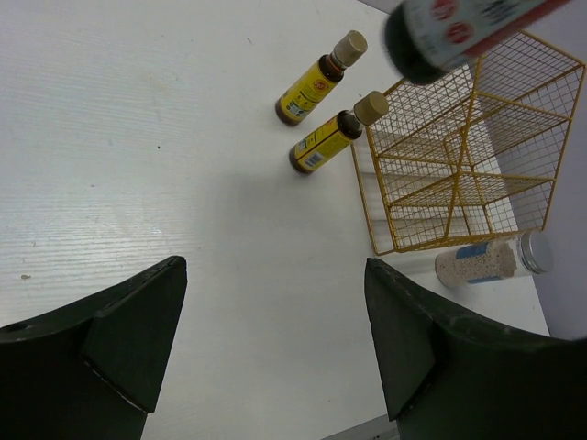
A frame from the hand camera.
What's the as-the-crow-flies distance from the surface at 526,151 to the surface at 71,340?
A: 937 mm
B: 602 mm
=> A
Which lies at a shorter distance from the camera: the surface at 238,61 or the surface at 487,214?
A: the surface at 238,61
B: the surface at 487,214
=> A
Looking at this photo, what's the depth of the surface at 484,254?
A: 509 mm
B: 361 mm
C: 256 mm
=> A
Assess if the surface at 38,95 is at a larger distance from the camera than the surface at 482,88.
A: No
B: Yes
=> A
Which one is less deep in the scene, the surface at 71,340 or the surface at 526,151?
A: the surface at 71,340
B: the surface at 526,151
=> A
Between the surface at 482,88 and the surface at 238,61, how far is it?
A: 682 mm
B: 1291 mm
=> A
